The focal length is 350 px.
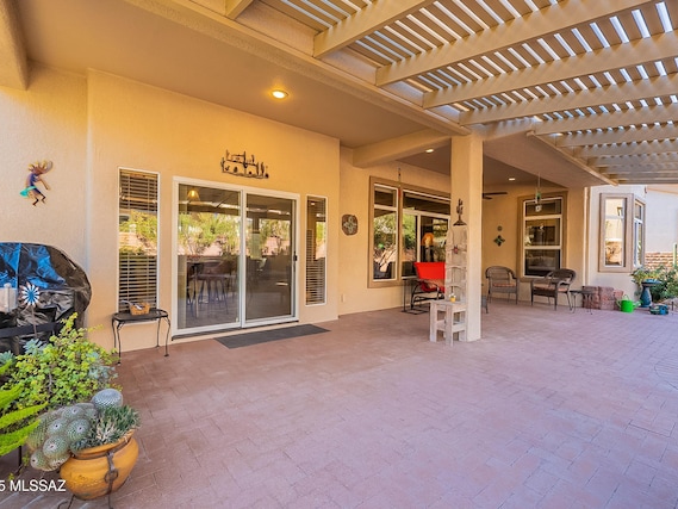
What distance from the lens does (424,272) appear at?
749 cm

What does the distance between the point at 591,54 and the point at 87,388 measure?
459 cm

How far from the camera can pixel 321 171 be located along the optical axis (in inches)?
238

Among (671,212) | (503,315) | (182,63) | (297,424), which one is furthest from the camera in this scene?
(671,212)

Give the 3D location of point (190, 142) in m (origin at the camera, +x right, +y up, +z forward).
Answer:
(-1.98, 1.49, 4.71)

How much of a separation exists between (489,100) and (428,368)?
3269 mm

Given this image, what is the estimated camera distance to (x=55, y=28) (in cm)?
323

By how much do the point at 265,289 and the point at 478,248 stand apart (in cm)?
327

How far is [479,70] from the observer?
12.1ft

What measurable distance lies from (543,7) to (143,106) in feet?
14.1

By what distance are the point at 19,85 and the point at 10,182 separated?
41.0 inches

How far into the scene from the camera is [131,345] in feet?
14.2

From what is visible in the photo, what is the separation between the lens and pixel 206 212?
16.0 ft

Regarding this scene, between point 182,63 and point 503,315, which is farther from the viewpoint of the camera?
point 503,315

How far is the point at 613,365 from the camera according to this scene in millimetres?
3984

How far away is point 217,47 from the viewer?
339 centimetres

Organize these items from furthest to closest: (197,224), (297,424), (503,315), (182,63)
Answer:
(503,315) → (197,224) → (182,63) → (297,424)

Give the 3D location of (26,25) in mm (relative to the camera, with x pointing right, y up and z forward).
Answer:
(-2817, 2065, 3218)

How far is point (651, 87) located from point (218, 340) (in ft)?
18.5

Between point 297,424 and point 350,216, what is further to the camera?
point 350,216

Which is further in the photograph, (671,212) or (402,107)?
(671,212)

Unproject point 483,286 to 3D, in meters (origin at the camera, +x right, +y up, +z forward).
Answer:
(4.22, -0.94, 10.24)

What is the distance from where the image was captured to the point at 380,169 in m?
7.39
